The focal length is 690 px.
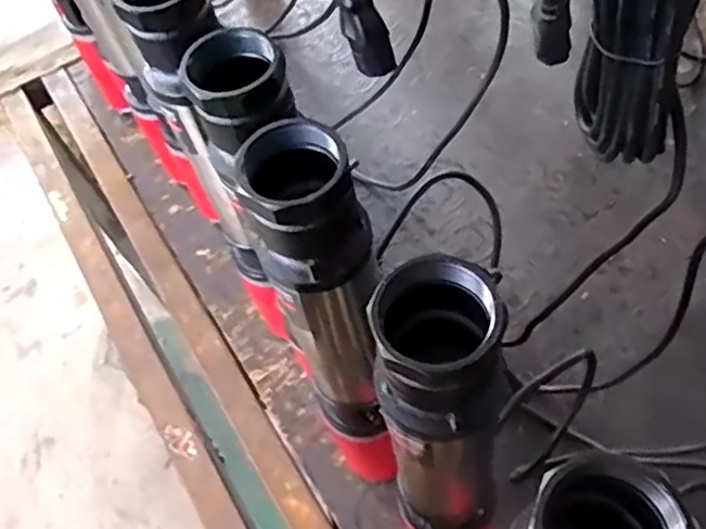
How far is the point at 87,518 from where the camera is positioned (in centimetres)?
149.2

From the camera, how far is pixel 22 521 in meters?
1.497

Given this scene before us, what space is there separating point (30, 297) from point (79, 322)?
0.170 metres

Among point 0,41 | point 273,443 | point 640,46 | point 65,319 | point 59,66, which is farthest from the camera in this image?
point 0,41

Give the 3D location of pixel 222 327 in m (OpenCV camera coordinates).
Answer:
(-0.148, 0.073, 0.801)

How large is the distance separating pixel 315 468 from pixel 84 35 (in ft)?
1.999

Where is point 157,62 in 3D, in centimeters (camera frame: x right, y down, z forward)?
(-12.5, -13.0, 45.5)

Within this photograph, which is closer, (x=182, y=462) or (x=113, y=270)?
(x=182, y=462)

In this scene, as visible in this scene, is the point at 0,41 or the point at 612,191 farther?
the point at 0,41

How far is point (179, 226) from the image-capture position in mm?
891

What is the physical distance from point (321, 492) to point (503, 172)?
17.69 inches

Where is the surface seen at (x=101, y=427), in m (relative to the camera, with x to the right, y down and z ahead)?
(-0.550, 0.358, 1.555)

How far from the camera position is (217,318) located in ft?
2.670

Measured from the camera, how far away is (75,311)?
1744mm

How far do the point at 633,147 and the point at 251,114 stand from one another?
0.755 ft

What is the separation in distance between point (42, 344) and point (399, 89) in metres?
1.184

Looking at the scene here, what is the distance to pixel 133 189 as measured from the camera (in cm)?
94.3

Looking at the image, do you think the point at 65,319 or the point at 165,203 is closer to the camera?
the point at 165,203

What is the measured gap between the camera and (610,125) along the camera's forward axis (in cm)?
41.0

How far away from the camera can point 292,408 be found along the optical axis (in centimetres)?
73.7

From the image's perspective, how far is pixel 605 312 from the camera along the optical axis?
0.748m

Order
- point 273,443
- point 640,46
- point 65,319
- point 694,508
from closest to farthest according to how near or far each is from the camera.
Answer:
1. point 640,46
2. point 694,508
3. point 273,443
4. point 65,319

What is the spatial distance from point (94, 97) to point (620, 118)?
0.824 m
